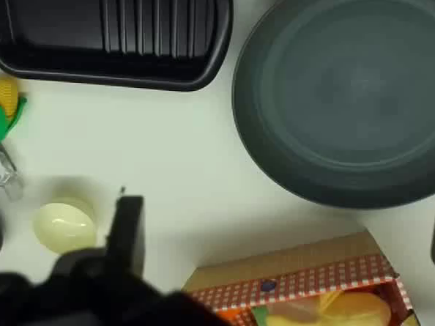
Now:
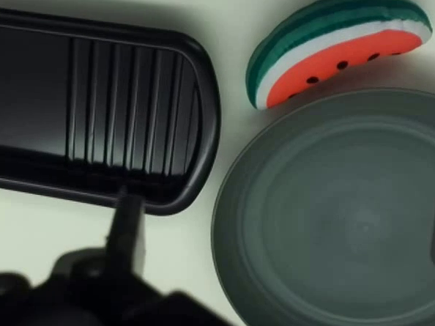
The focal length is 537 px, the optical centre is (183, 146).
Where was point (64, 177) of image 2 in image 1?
[104, 67]
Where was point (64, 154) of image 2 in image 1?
[101, 48]
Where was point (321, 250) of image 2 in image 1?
[326, 109]
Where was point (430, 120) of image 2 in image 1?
out of view
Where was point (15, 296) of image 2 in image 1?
on the gripper
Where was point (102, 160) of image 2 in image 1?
[134, 50]
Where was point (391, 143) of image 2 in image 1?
[382, 11]
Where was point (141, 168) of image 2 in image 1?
[169, 53]
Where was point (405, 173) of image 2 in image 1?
[395, 36]
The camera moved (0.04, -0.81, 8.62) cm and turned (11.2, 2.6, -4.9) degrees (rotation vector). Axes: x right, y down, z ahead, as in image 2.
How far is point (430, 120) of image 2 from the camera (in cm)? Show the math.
Match in image 1: out of view, so can't triangulate
Depth ≈ 39.7 cm
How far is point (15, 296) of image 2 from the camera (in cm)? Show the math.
Match in image 1: it moves with the camera, so can't triangulate
Depth ≈ 10.6 cm
